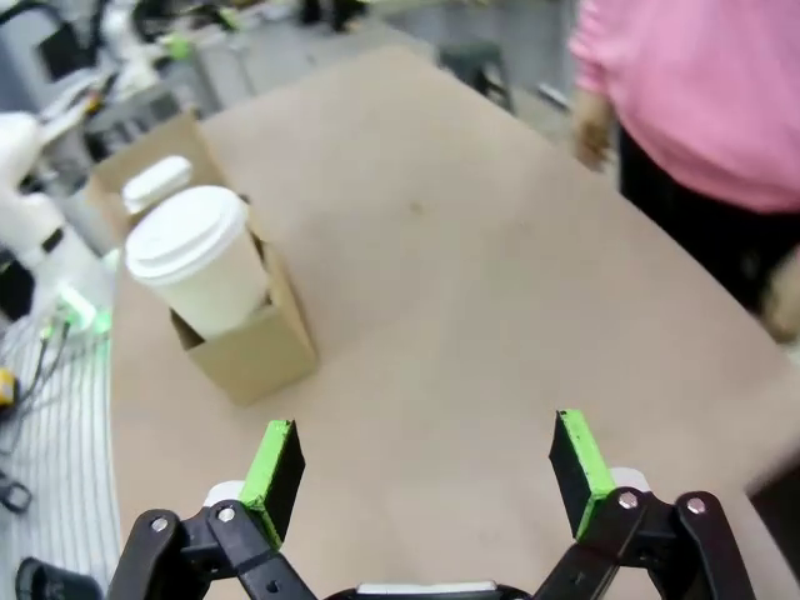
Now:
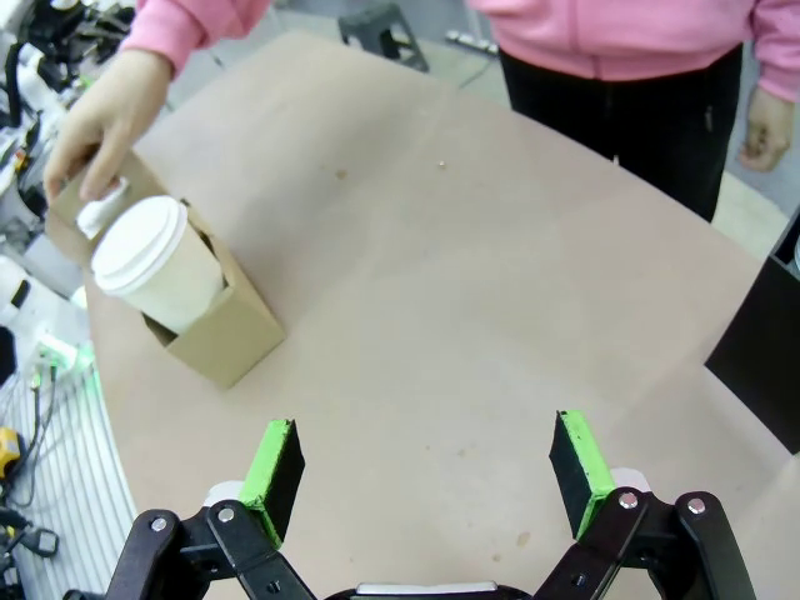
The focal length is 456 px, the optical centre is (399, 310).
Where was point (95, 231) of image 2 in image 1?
[139, 208]
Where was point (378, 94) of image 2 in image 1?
[469, 132]
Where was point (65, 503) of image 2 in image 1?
[47, 462]
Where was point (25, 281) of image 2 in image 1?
[60, 230]
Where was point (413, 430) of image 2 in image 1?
[435, 508]
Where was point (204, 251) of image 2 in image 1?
[254, 260]
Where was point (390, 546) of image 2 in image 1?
out of view
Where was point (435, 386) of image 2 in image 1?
[470, 467]
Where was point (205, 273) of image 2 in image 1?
[250, 283]
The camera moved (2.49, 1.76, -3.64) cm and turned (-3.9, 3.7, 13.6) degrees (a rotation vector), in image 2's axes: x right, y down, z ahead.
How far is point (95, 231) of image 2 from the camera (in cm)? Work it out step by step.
Same point in image 1: (139, 208)
Lens distortion: too large to triangulate
Estimated depth ≈ 32.8 cm
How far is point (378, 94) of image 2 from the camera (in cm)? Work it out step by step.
Same point in image 1: (469, 132)
Lens distortion: too large to triangulate
Estimated depth ≈ 60.6 cm
